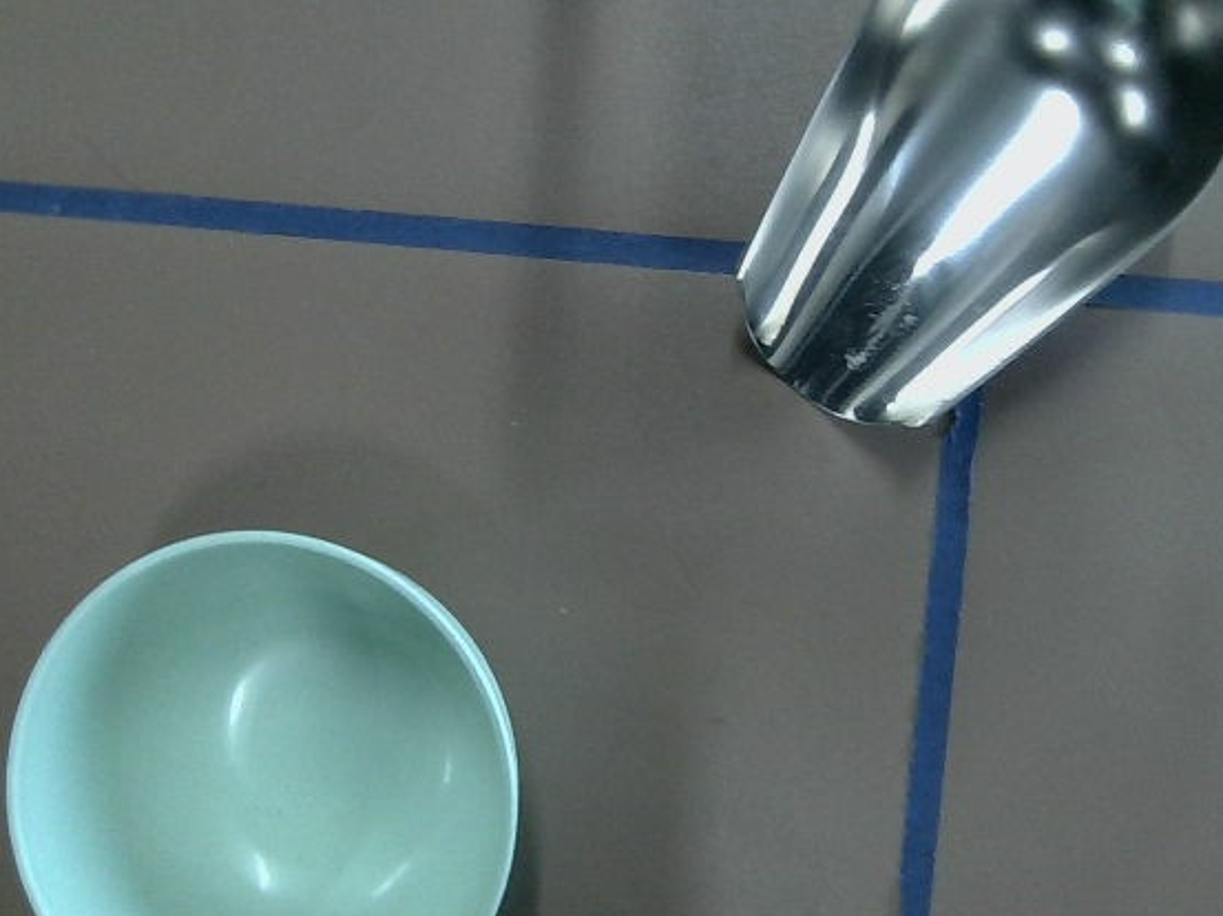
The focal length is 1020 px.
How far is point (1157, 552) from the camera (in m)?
0.30
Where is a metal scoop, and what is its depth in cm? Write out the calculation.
Pixel: (1098, 107)
Endpoints: (833, 77), (1146, 248)
Apparent size = sqrt((1146 - 833)^2 + (248 - 77)^2) = 357 px
Physical size: about 9.7 cm
Distance = focal length * physical size / apparent size = 1020 * 9.7 / 357 = 27.7 cm
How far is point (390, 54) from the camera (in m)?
0.32
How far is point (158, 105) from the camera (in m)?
0.32
